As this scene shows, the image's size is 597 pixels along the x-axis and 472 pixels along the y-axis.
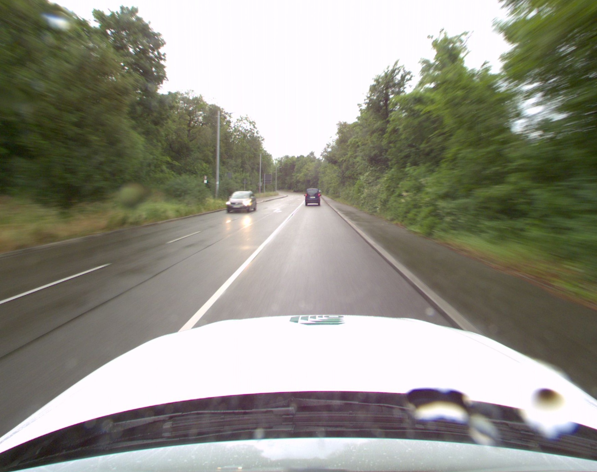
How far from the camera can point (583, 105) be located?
21.2 feet

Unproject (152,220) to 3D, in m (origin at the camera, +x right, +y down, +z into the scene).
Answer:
(-6.90, -0.80, 16.04)

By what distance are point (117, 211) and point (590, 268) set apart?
46.6 ft

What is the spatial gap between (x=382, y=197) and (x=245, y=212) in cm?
999

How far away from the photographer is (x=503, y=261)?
6.16 meters

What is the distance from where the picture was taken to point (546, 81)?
4946 millimetres

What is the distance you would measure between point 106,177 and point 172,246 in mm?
6436

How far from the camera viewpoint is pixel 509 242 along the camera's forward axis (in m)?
6.31

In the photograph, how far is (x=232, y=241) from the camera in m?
10.2

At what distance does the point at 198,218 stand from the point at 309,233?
966 cm

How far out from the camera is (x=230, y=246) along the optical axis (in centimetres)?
918

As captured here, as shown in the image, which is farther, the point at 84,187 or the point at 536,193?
the point at 84,187

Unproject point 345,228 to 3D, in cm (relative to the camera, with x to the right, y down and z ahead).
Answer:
(187, -34, 1309)

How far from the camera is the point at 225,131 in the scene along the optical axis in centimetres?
6356

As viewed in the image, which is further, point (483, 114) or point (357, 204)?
point (357, 204)

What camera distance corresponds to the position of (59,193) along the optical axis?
1205 centimetres

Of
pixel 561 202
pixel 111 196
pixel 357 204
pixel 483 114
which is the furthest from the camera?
pixel 357 204

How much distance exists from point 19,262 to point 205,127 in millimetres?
42579

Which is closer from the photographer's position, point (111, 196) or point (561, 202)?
point (561, 202)

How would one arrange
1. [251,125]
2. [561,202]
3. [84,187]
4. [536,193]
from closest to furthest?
1. [561,202]
2. [536,193]
3. [84,187]
4. [251,125]

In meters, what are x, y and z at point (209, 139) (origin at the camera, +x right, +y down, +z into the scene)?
(-13.27, -14.19, 48.54)

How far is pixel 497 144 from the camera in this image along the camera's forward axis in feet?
26.1

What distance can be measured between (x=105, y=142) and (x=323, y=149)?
44.5 m
